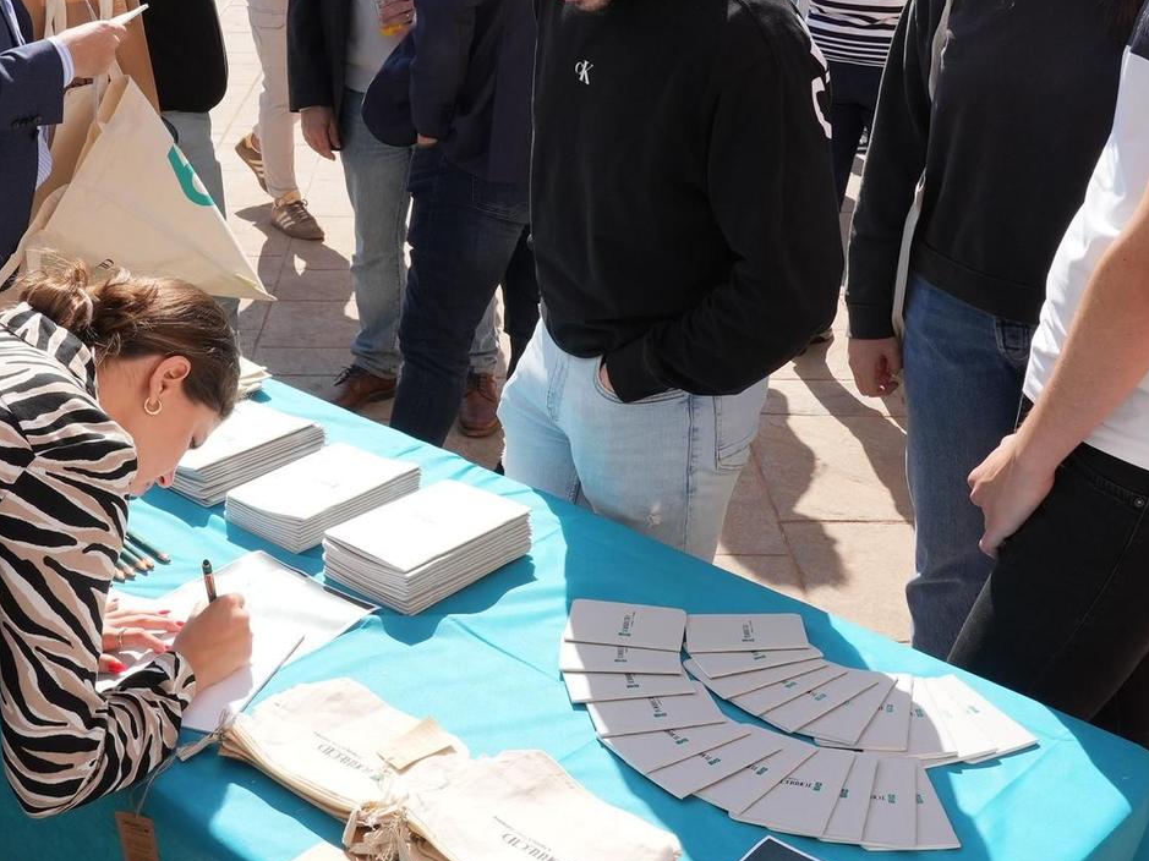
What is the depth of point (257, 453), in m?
2.352
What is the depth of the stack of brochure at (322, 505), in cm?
220.9
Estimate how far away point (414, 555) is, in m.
2.031
